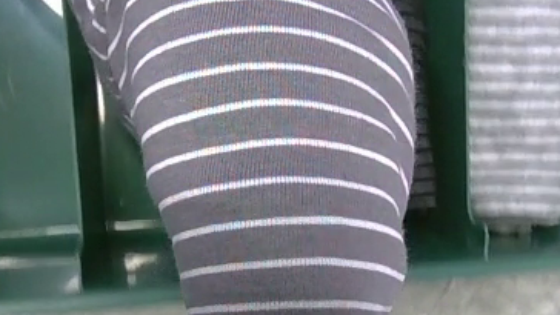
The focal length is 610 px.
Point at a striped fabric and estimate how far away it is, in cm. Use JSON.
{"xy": [253, 59], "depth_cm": 9.6}
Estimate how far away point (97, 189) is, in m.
0.19
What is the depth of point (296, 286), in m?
0.10
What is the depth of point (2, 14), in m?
0.21
